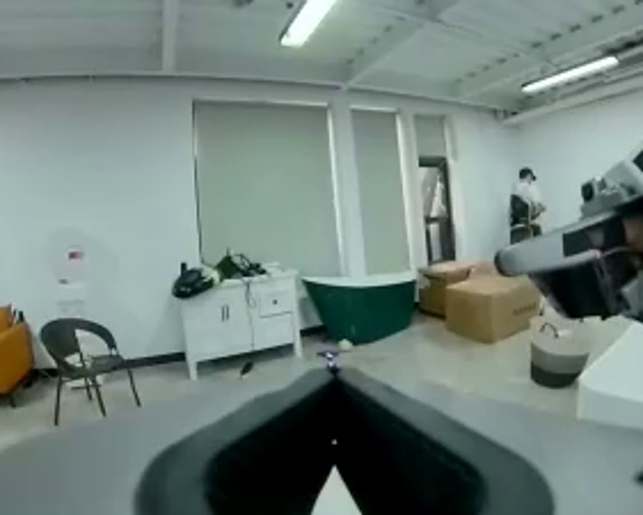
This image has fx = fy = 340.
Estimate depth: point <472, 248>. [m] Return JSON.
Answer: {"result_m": 4.596}
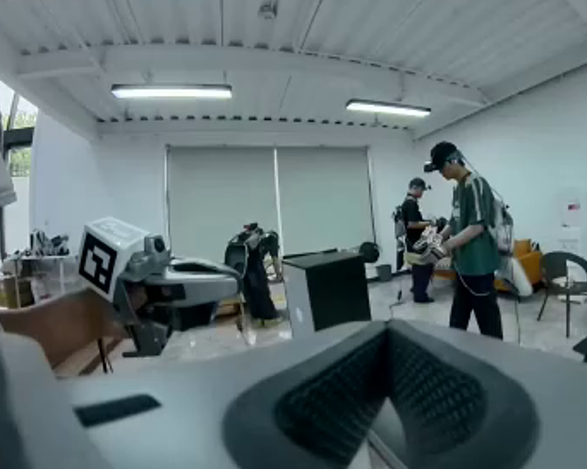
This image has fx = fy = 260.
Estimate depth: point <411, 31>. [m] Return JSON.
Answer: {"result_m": 1.677}
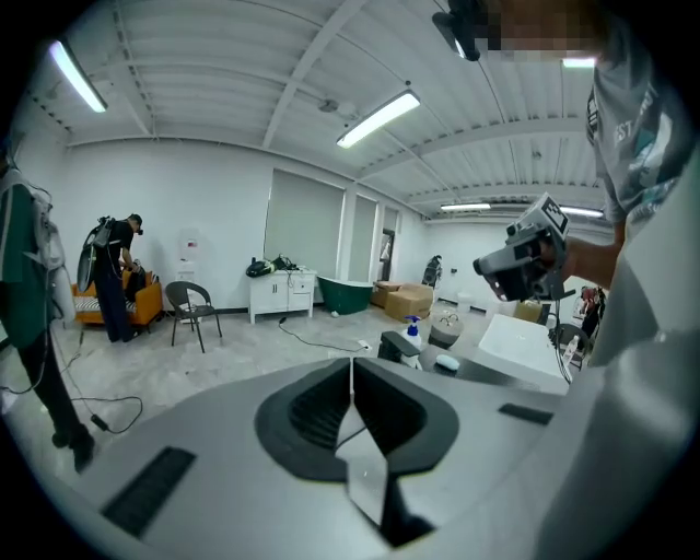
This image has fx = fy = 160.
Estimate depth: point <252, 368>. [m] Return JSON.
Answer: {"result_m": 1.270}
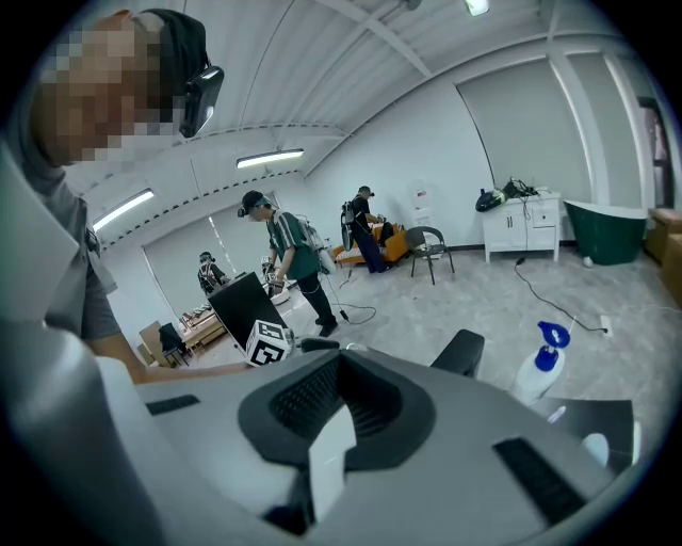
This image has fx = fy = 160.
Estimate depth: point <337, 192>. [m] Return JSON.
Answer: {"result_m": 3.613}
